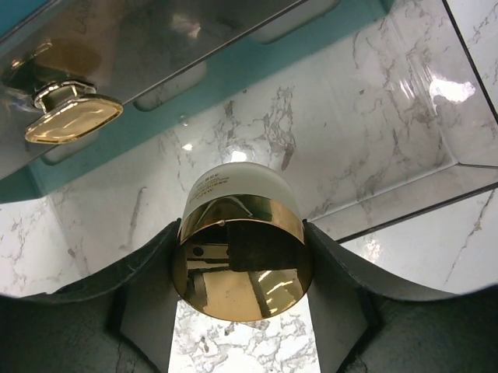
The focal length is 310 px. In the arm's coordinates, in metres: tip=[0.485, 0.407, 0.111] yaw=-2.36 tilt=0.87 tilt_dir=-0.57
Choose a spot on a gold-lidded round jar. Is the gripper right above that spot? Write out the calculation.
Gold-lidded round jar: pixel (238, 234)
Going straight down, the gripper lands at: (243, 229)
Gap right in the picture ≈ 0.008 m
Gap up in the picture ≈ 0.005 m
Picture right, in the arm's axes = (cos(yaw), sin(yaw)) = (cos(-2.36), sin(-2.36)) = (-0.710, -0.704)
Picture up, in the arm's axes = (-sin(yaw), cos(yaw)) = (0.704, -0.710)
Move = gap right × picture right + gap up × picture up = 0.008 × (-0.710, -0.704) + 0.005 × (0.704, -0.710) = (-0.002, -0.009) m
Goal = tip + move = (0.485, 0.407) + (-0.002, -0.009) = (0.483, 0.398) m
Distance to move = √((-0.002)² + (-0.009)²) = 0.009 m
Lined up (within 0.02 m)? 0.009 < 0.02, so yes
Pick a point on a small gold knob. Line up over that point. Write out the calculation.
Small gold knob: pixel (70, 116)
Going straight down, the gripper lands at: (243, 229)
Gap right in the picture ≈ -0.059 m
Gap up in the picture ≈ 0.050 m
Picture right, in the arm's axes = (cos(yaw), sin(yaw)) = (cos(-2.36), sin(-2.36)) = (-0.710, -0.704)
Picture up, in the arm's axes = (-sin(yaw), cos(yaw)) = (0.704, -0.710)
Move = gap right × picture right + gap up × picture up = -0.059 × (-0.710, -0.704) + 0.050 × (0.704, -0.710) = (0.077, 0.006) m
Goal = tip + move = (0.485, 0.407) + (0.077, 0.006) = (0.562, 0.413) m
Distance to move = √(0.077² + 0.006²) = 0.077 m
Lined up before the move (within 0.02 m)? 0.077 ≥ 0.02, so no
